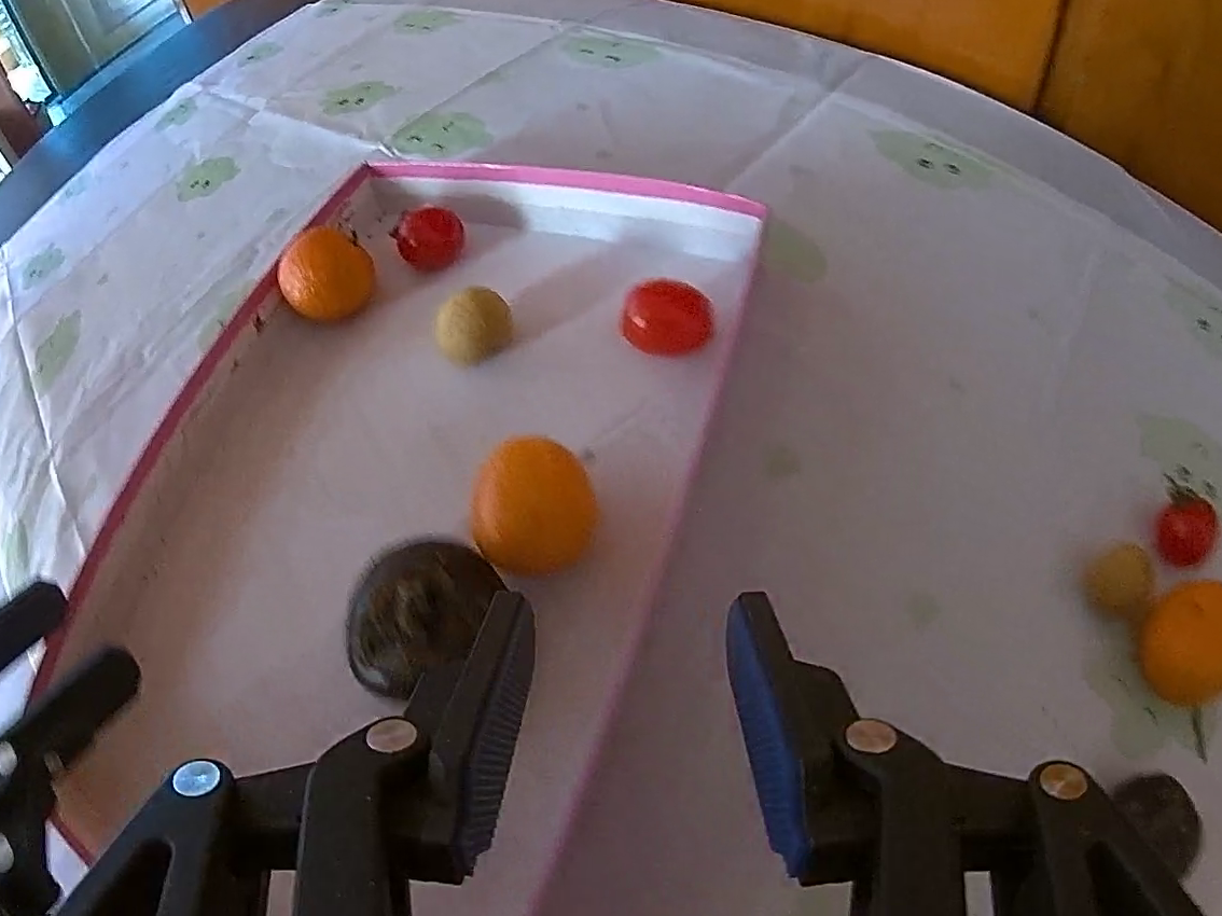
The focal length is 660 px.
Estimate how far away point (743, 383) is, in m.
0.223
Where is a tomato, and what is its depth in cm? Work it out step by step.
Position in the image: (664, 316)
Endpoints: (622, 317), (712, 317)
Size in the image = 712 - 622 = 90 px
True size ≈ 3.0 cm
Depth = focal length * true size / size in the image = 660 * 3.0 / 90 = 22.0 cm
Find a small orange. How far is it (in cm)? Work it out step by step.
Position in the image: (532, 505)
Endpoints: (535, 435), (535, 573)
Size in the image = 573 - 435 = 138 px
True size ≈ 3.7 cm
Depth = focal length * true size / size in the image = 660 * 3.7 / 138 = 17.7 cm
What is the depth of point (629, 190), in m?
0.241
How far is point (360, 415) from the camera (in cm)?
22.5
